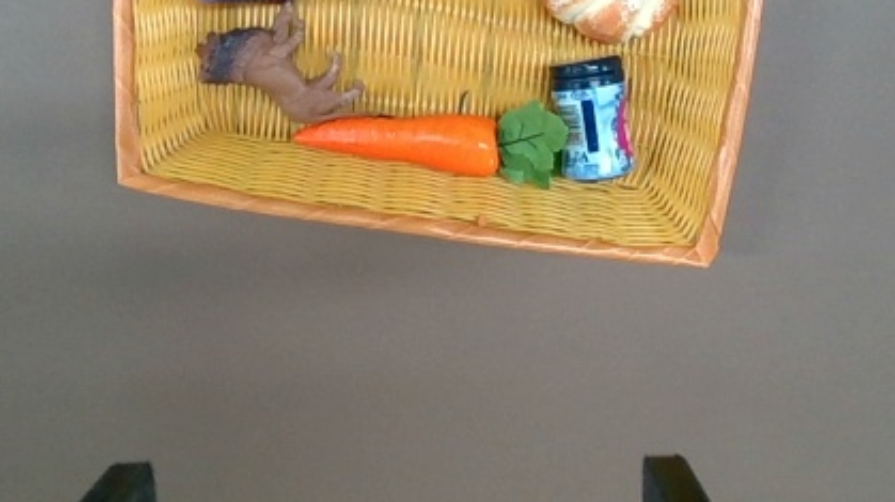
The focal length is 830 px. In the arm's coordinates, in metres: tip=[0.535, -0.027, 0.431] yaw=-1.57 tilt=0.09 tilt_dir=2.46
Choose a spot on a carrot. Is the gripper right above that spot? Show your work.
Carrot: pixel (456, 144)
Going straight down, the gripper lands at: (469, 151)
Gap right in the picture ≈ -0.009 m
Gap up in the picture ≈ 0.004 m
Picture right, in the arm's axes = (cos(yaw), sin(yaw)) = (cos(-1.57), sin(-1.57)) = (0.001, -1.000)
Picture up, in the arm's axes = (-sin(yaw), cos(yaw)) = (1.000, 0.001)
Move = gap right × picture right + gap up × picture up = -0.009 × (0.001, -1.000) + 0.004 × (1.000, 0.001) = (0.004, 0.009) m
Goal = tip + move = (0.535, -0.027) + (0.004, 0.009) = (0.539, -0.018) m
Distance to move = √(0.004² + 0.009²) = 0.010 m
Lined up (within 0.02 m)? 0.010 < 0.02, so yes
